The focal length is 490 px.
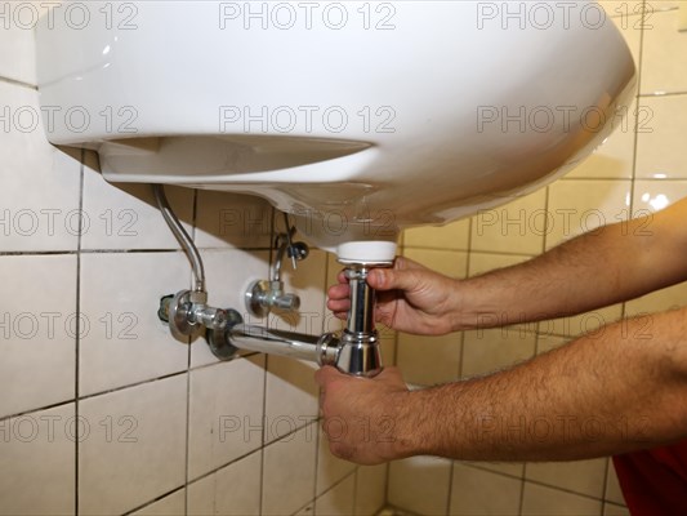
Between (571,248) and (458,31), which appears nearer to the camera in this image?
(458,31)

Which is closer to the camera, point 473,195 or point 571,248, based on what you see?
point 473,195

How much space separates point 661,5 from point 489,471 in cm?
97

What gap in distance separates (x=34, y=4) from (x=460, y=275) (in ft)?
2.82

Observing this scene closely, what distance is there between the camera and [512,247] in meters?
1.02

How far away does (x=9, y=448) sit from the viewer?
0.48m

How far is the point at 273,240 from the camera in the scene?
2.56ft

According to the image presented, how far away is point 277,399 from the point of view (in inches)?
32.7

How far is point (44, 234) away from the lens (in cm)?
49

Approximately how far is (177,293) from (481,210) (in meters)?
0.39

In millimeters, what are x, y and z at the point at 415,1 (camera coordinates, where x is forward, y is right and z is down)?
(310, 46, -163)

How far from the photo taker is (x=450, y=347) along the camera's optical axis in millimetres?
1089

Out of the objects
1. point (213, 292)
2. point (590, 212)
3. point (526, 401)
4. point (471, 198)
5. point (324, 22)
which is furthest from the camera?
point (590, 212)

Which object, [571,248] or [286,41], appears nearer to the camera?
[286,41]

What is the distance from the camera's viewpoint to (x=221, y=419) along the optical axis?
72cm

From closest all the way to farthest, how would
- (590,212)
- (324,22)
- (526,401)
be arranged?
(324,22) < (526,401) < (590,212)

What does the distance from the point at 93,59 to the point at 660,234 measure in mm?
717

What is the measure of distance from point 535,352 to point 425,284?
434mm

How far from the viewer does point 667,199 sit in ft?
2.88

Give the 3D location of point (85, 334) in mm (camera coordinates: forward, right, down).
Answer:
(536, -282, 84)

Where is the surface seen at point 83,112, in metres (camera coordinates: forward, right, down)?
(0.44, -0.23, -0.13)

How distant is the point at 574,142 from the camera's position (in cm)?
45

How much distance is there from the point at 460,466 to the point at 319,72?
3.31ft
